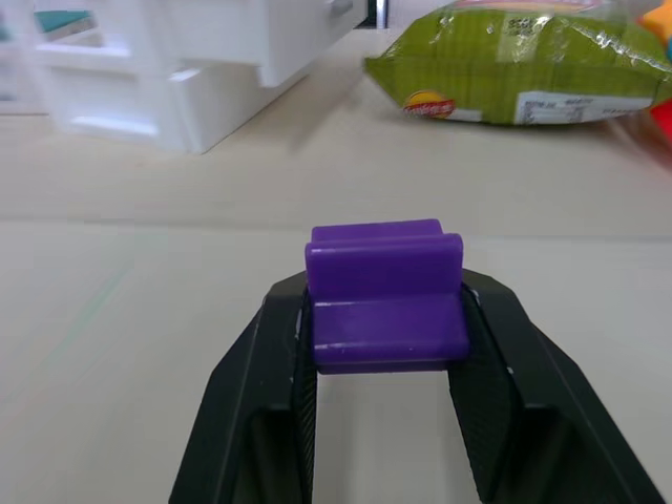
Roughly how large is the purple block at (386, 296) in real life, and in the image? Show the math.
Real size ~ 2.9 cm
Edge pixels: (382, 223), (391, 371)
Size in pixels = sqrt((391 - 382)**2 + (371 - 223)**2) = 148 px
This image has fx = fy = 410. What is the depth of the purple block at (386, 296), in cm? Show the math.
Distance from the camera = focal length * real size / size in pixels = 410 * 2.9 / 148 = 8.0 cm
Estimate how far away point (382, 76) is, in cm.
29.4
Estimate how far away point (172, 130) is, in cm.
29.3
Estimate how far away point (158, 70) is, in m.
0.26
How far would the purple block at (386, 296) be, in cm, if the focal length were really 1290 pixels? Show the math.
Distance from the camera = focal length * real size / size in pixels = 1290 * 2.9 / 148 = 25.3 cm
